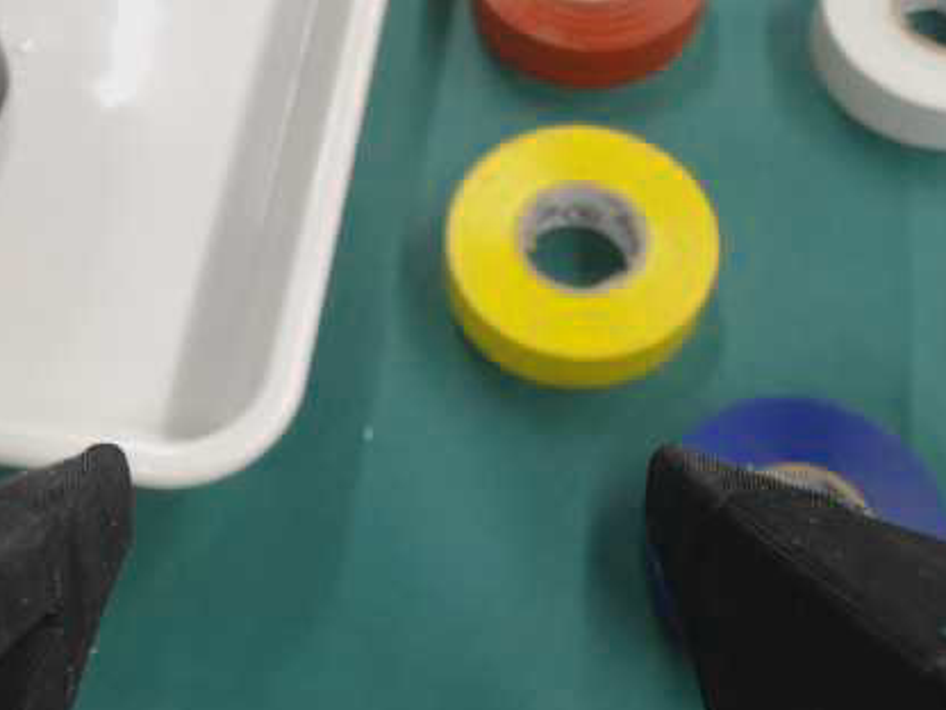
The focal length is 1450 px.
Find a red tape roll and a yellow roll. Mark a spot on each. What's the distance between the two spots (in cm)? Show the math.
Red tape roll: at (576, 37), depth ≈ 42.4 cm
Yellow roll: at (596, 178), depth ≈ 40.2 cm
Difference in the image plane ≈ 4.5 cm
Depth difference = 42.4 - 40.2 = 2.2 cm
Total distance = √(difference in the image plane² + depth difference²) = √(4.5² + 2.2²) = 5.0 cm
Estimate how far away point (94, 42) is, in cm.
44.3
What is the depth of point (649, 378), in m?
0.396
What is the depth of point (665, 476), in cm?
15.7
